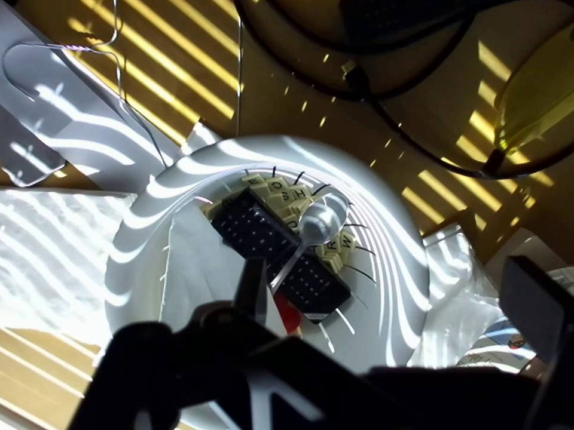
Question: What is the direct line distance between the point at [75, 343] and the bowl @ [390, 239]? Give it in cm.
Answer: 40.3 cm.

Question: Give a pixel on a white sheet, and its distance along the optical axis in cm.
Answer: [198, 268], 45.6 cm

